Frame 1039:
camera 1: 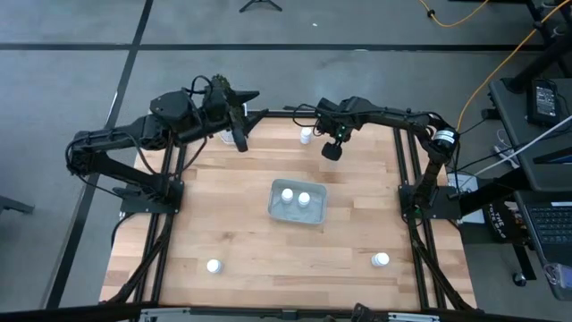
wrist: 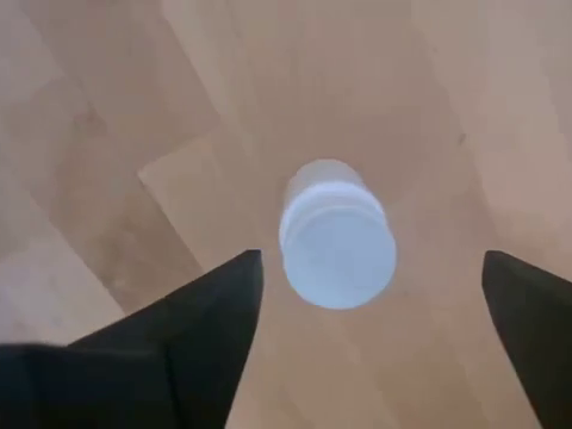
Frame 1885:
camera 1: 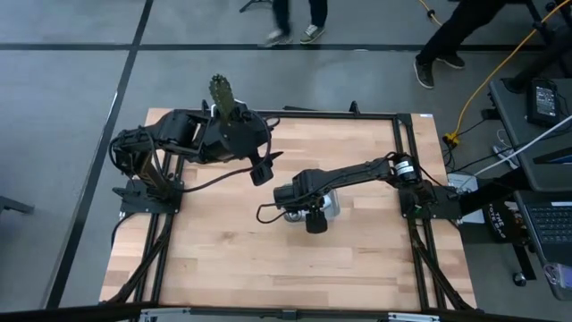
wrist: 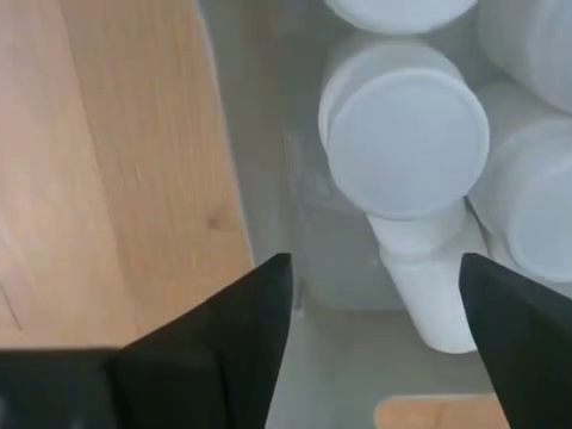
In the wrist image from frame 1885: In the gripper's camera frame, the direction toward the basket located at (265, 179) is up.
